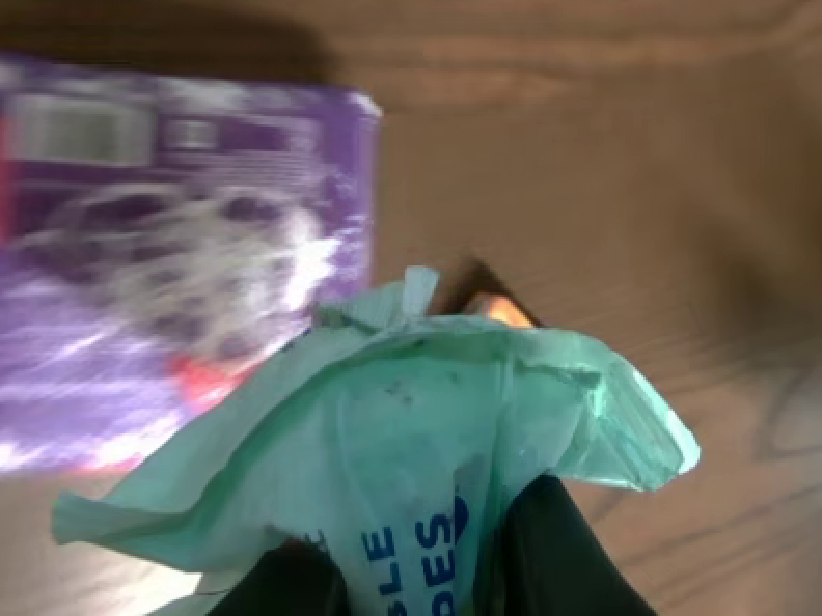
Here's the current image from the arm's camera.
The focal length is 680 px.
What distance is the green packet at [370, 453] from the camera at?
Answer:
The green packet at [370, 453] sits about 3.0 in away.
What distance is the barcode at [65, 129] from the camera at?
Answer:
The barcode at [65, 129] sits about 7.5 in away.
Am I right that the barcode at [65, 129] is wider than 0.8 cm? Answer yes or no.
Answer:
Yes.
